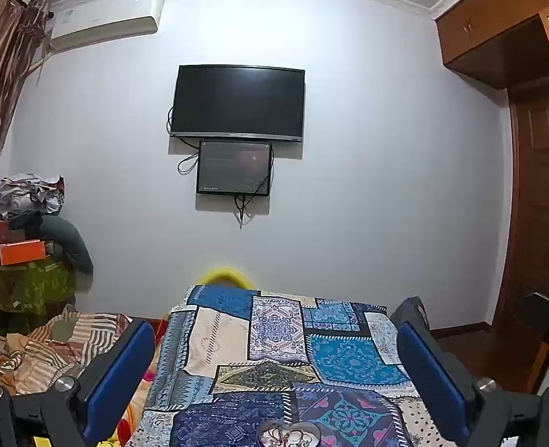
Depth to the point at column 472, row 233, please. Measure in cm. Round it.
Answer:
Around 178 centimeters.
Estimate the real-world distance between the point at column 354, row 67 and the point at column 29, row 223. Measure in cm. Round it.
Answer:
Straight line: 211 centimeters.
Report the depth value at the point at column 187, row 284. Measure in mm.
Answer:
Depth: 1644 millimeters.
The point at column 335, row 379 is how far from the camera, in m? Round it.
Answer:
It's about 0.62 meters away.
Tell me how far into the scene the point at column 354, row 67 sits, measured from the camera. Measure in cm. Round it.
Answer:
That's 161 centimeters.
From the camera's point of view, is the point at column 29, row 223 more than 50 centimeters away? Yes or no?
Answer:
Yes
